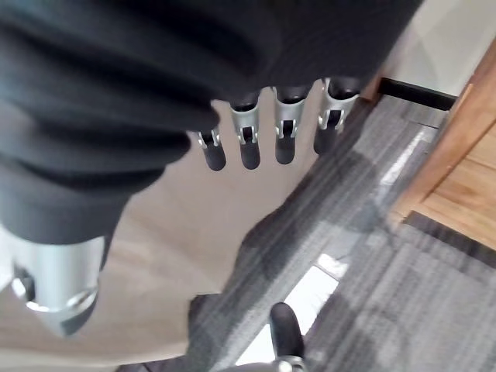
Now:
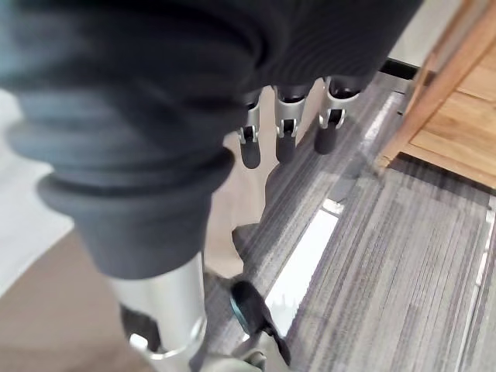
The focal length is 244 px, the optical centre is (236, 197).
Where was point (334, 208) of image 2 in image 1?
[331, 267]
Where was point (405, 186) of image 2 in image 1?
[423, 249]
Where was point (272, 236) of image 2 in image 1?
[257, 294]
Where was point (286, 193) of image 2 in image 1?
[279, 245]
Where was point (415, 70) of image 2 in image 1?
[453, 100]
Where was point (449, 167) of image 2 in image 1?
[475, 237]
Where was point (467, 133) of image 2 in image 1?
[491, 205]
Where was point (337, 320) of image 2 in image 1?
out of view
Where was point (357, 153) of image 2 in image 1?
[368, 202]
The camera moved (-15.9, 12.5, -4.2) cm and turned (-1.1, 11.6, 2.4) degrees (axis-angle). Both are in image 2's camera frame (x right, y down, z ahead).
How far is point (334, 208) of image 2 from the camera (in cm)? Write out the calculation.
In image 1: (331, 267)
Lens distortion: small
Corrected for the turn = (331, 267) rotated by (1.1, -11.6, -2.4) degrees = (280, 255)
Parallax in x = 280 - 334 = -54 px
Pixels from centre = 280 - 236 = 44 px
Depth = (focal length * move right - pixels from centre * move ahead) / parallax = (244 * (-15.9) - 44 * (-4.2)) / (-54) = (-3879.6 - (-184.8)) / (-54) = -3694.8 / (-54) = 68.4 cm
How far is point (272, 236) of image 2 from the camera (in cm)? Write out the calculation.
In image 1: (257, 294)
Lens distortion: small
Corrected for the turn = (257, 294) rotated by (1.1, -11.6, -2.4) degrees = (211, 289)
Parallax in x = 211 - 272 = -61 px
Pixels from centre = 211 - 236 = -25 px
Depth = (focal length * move right - pixels from centre * move ahead) / parallax = (244 * (-15.9) - (-25) * (-4.2)) / (-61) = (-3879.6 - 105) / (-61) = -3984.6 / (-61) = 65.3 cm
